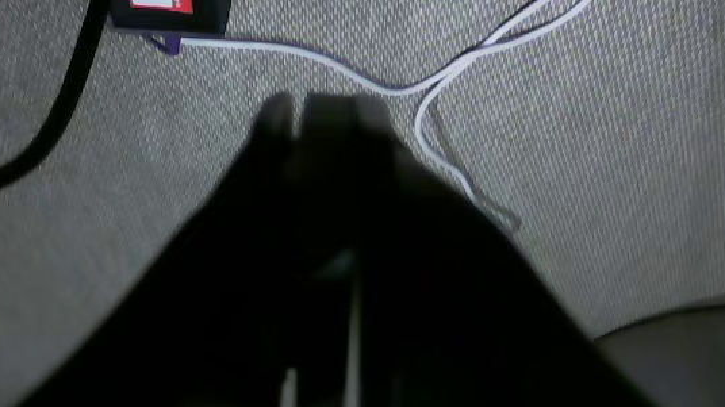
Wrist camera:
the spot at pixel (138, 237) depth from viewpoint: 95 cm
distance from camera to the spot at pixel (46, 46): 72 cm
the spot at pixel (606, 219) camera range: 94 cm
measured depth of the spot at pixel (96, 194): 88 cm
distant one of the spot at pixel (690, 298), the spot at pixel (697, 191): the spot at pixel (690, 298)
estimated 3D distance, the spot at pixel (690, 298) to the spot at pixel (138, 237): 78 cm
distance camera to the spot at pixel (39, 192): 88 cm
